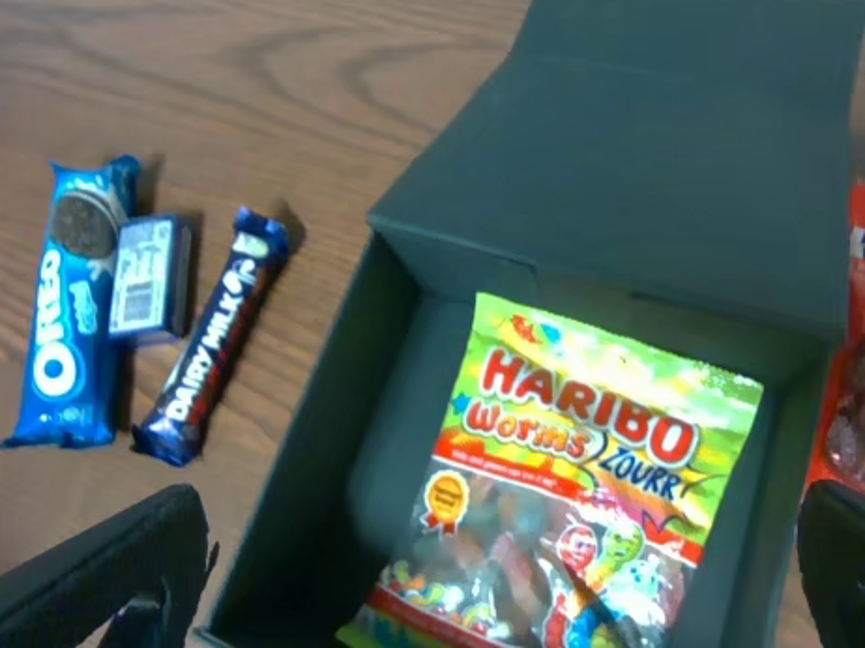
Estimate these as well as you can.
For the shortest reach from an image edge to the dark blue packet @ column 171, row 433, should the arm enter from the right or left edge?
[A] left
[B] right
[A] left

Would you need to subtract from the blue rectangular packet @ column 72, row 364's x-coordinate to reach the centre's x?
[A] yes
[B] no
[B] no

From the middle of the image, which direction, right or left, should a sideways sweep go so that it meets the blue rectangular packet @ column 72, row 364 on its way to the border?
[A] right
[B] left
[B] left

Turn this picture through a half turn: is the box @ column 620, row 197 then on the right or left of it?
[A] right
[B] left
[B] left

